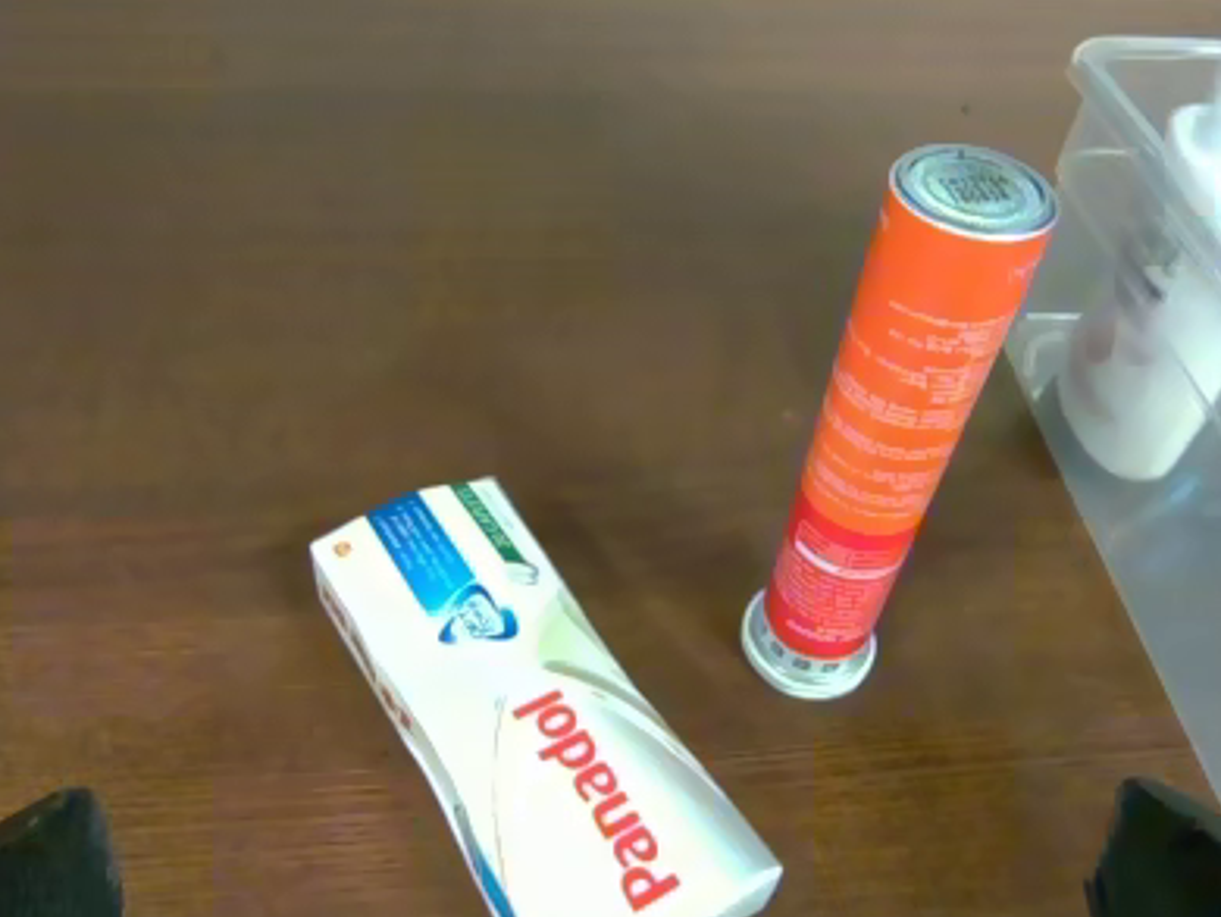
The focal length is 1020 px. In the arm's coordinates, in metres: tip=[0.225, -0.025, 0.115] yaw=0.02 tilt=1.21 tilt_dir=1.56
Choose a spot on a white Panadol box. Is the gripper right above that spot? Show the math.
White Panadol box: at (536, 755)
Spot straight below the gripper: below the picture
Offset right in the picture ≈ -0.008 m
Offset up in the picture ≈ 0.060 m
Picture right, in the arm's axes = (cos(yaw), sin(yaw)) = (cos(0.02), sin(0.02)) = (1.000, 0.020)
Picture up, in the arm's axes = (-sin(yaw), cos(yaw)) = (-0.020, 1.000)
Move = offset right × picture right + offset up × picture up = -0.008 × (1.000, 0.020) + 0.060 × (-0.020, 1.000) = (-0.009, 0.060) m
New position = tip + move = (0.225, -0.025) + (-0.009, 0.060) = (0.216, 0.035) m
Distance to move = √((-0.009)² + 0.060²) = 0.061 m
Lined up (within 0.02 m)? 0.061 ≥ 0.02, so no
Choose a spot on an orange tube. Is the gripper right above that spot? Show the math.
Orange tube: at (906, 417)
Spot straight below the gripper: below the picture
Offset right in the picture ≈ 0.056 m
Offset up in the picture ≈ 0.096 m
Picture right, in the arm's axes = (cos(yaw), sin(yaw)) = (cos(0.02), sin(0.02)) = (1.000, 0.020)
Picture up, in the arm's axes = (-sin(yaw), cos(yaw)) = (-0.020, 1.000)
Move = offset right × picture right + offset up × picture up = 0.056 × (1.000, 0.020) + 0.096 × (-0.020, 1.000) = (0.054, 0.097) m
New position = tip + move = (0.225, -0.025) + (0.054, 0.097) = (0.279, 0.072) m
Distance to move = √(0.054² + 0.097²) = 0.111 m
Lined up (within 0.02 m)? 0.111 ≥ 0.02, so no
